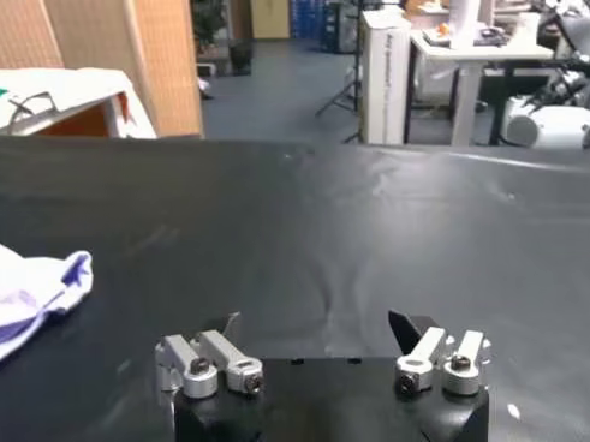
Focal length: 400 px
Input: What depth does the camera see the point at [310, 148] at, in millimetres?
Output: 577 millimetres
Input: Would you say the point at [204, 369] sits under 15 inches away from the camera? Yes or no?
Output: yes
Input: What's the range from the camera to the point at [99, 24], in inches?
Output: 80.6 inches
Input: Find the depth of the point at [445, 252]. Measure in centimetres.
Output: 35.9 centimetres
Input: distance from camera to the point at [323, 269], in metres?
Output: 0.346 metres
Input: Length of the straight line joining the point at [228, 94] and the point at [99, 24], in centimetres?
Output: 211.9 centimetres
